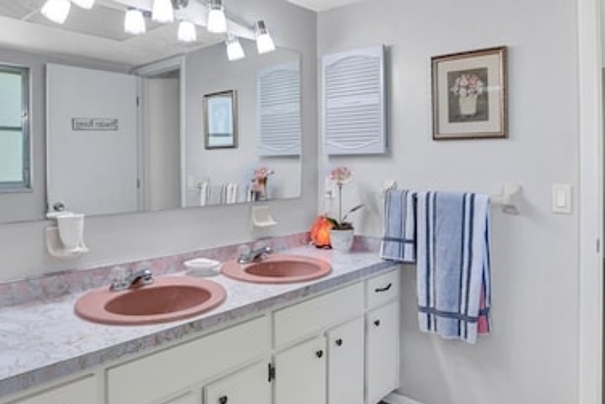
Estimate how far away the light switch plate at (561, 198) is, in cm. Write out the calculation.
Edge pixels: (561, 183), (561, 213)
Real size ≈ 13.0 cm
Size in pixels = 213 − 183 = 30 px
Focal length ≈ 460 px
Distance = focal length × real size ÷ size in pixels = 460 × 13.0 ÷ 30 = 199.3 cm
